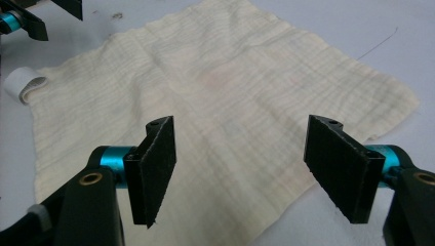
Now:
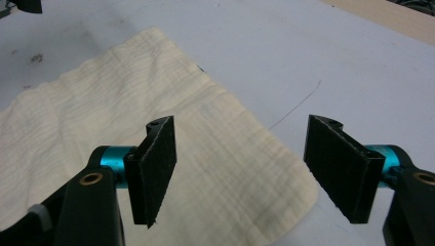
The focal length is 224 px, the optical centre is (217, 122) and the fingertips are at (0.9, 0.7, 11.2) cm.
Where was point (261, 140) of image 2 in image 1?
[350, 66]
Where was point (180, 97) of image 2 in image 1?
[265, 37]
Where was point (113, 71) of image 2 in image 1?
[195, 21]
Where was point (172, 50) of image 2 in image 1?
[249, 7]
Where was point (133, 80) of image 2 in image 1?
[217, 26]
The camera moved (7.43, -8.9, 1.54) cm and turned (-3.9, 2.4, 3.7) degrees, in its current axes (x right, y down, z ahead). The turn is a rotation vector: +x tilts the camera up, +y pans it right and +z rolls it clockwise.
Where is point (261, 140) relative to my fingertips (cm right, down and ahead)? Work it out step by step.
In image 1: (350, 66)
Lens distortion: small
Corrected for the turn = (350, 66) rotated by (3.9, -2.4, -3.7) degrees = (336, 43)
Disparity in y = 43 − 140 = -97 px
Pixels from centre = 43 − 122 = -79 px
Depth = (focal length × move down − pixels from centre × move ahead) / disparity = (224 × (-8.9) − (-79) × 1.54) / (-97) = (-1993.6 − (-121.66)) / (-97) = -1871.94 / (-97) = 19.3 cm
Right of the camera = (x − centre x) × depth / focal length = (261 − 217) × 19.3 / 224 = 3.8 cm
Down from the camera = (y − centre y) × depth / focal length = (140 − 122) × 19.3 / 224 = 1.6 cm
From the fingertips = (right, down, depth) − fingertips = (3.8, 1.6, 19.3) − (0.9, 0.7, 11.2) = (2.9, 0.9, 8.1) cm
Between the fingers? no
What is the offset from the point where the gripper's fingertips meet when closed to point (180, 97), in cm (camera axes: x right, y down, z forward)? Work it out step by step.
In image 1: (265, 37)
Lens distortion: small
Corrected for the turn = (265, 37) rotated by (3.9, -2.4, -3.7) degrees = (250, 17)
Disparity in y = 17 − 97 = -80 px
Pixels from centre = 17 − 122 = -105 px
Depth = (focal length × move down − pixels from centre × move ahead) / disparity = (224 × (-8.9) − (-105) × 1.54) / (-80) = (-1993.6 − (-161.7)) / (-80) = -1831.9 / (-80) = 22.9 cm
Right of the camera = (x − centre x) × depth / focal length = (180 − 217) × 22.9 / 224 = -3.8 cm
Down from the camera = (y − centre y) × depth / focal length = (97 − 122) × 22.9 / 224 = -2.6 cm
From the fingertips = (right, down, depth) − fingertips = (-3.8, -2.6, 22.9) − (0.9, 0.7, 11.2) = (-4.7, -3.3, 11.7) cm
Between the fingers? no
